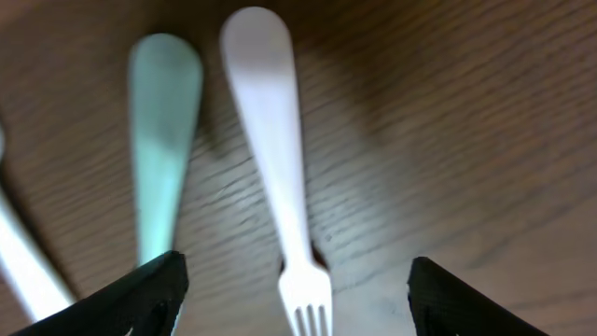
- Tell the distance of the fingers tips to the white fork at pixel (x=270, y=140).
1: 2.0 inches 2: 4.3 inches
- 1
